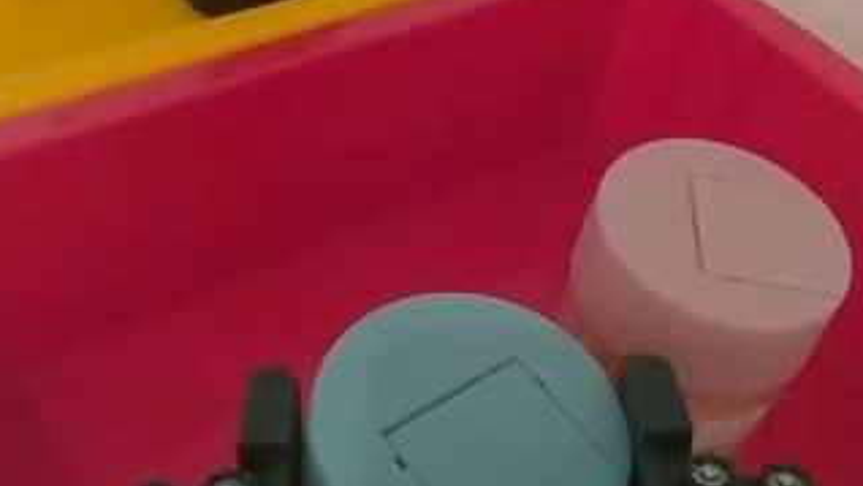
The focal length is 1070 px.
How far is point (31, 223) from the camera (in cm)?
21.3
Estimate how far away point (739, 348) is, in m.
0.180
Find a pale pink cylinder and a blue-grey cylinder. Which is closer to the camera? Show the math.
Pale pink cylinder: pixel (717, 253), depth ~ 18.8 cm
Blue-grey cylinder: pixel (468, 443), depth ~ 15.7 cm
Depths: 15.7 < 18.8
Answer: blue-grey cylinder
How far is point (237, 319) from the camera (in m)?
0.257
